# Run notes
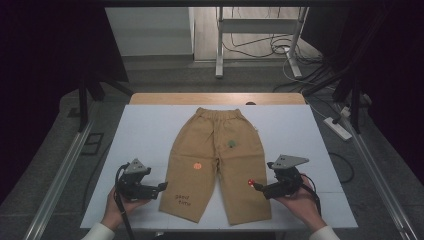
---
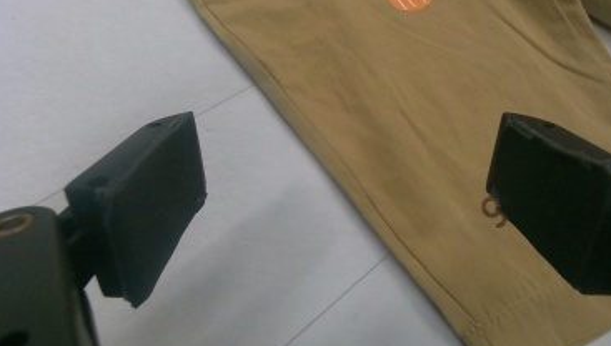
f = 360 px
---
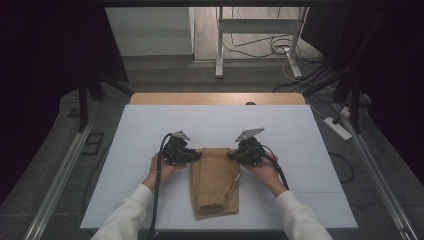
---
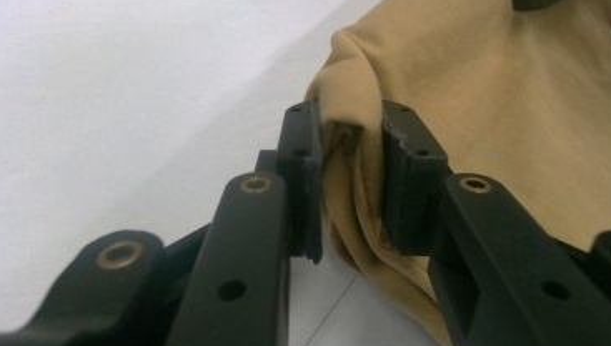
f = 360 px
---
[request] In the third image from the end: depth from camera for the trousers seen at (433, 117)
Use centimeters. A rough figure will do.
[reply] 16 centimeters
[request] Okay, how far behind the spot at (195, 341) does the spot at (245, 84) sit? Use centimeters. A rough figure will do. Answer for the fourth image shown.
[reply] 10 centimeters
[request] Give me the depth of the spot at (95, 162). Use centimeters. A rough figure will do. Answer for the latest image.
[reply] 12 centimeters
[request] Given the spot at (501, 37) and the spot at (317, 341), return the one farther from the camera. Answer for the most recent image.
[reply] the spot at (501, 37)
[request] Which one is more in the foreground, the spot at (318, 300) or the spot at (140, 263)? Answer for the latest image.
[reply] the spot at (140, 263)
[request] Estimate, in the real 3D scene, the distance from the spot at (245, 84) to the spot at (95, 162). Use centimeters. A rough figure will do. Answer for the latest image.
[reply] 6 centimeters
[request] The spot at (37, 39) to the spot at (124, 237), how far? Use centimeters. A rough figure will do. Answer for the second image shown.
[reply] 15 centimeters
